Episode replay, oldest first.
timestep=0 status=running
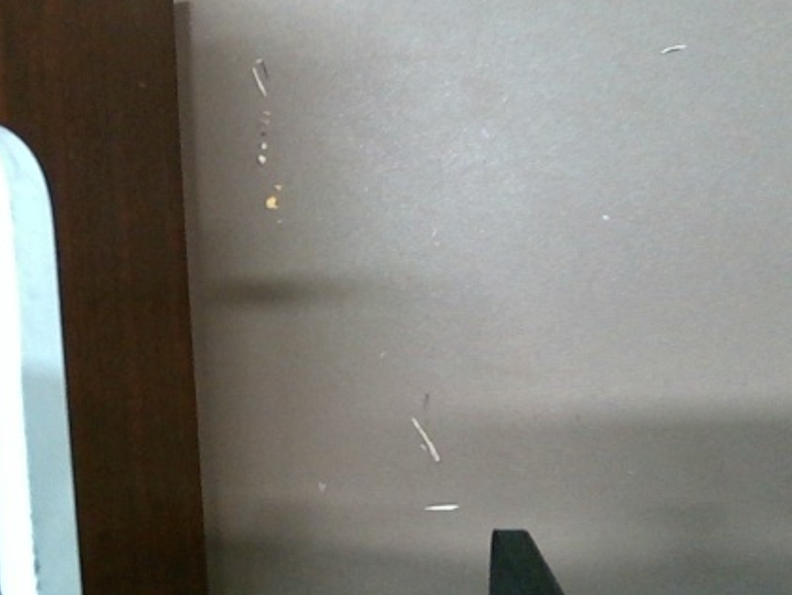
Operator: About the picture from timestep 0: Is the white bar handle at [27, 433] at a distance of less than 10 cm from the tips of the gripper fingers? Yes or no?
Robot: yes
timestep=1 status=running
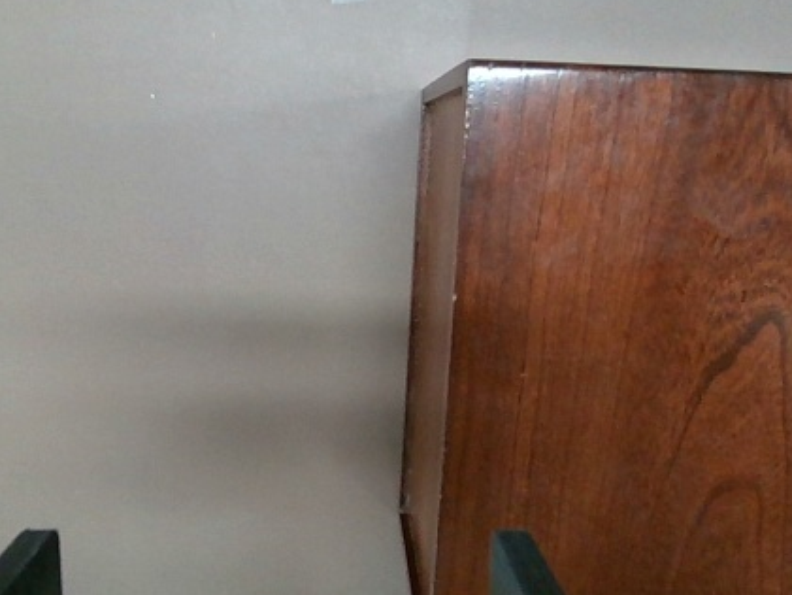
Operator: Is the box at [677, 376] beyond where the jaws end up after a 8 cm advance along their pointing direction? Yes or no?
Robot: yes
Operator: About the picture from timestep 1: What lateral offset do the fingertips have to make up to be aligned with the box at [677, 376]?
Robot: My estimate is 18.6 cm to the right.
